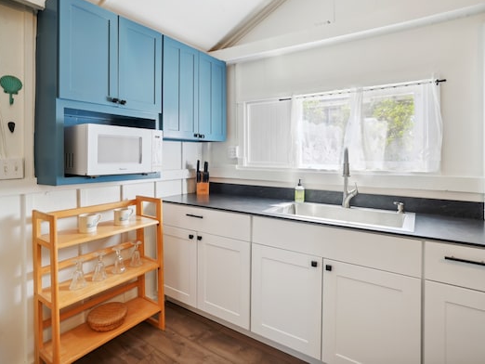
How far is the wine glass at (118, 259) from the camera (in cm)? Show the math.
Edges: (119, 248), (117, 274)
Real size ≈ 17.6 cm
Size in pixels = √((119 - 117)² + (274 - 248)²) = 26 px
Focal length ≈ 280 px
Depth = focal length × real size / size in pixels = 280 × 17.6 / 26 = 189.5 cm
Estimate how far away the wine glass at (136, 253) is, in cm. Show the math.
Edges: (135, 241), (135, 267)
Real size ≈ 18.8 cm
Size in pixels = 267 - 241 = 26 px
Depth = focal length × real size / size in pixels = 280 × 18.8 / 26 = 202.5 cm
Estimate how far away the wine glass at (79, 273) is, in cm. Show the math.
Edges: (81, 261), (73, 290)
Real size ≈ 18.5 cm
Size in pixels = √((81 - 73)² + (290 - 261)²) = 30 px
Depth = focal length × real size / size in pixels = 280 × 18.5 / 30 = 172.7 cm
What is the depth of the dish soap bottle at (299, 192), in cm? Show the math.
Edges: (300, 179), (299, 202)
Real size ≈ 19.9 cm
Size in pixels = √((300 - 299)² + (202 - 179)²) = 23 px
Depth = focal length × real size / size in pixels = 280 × 19.9 / 23 = 242.3 cm
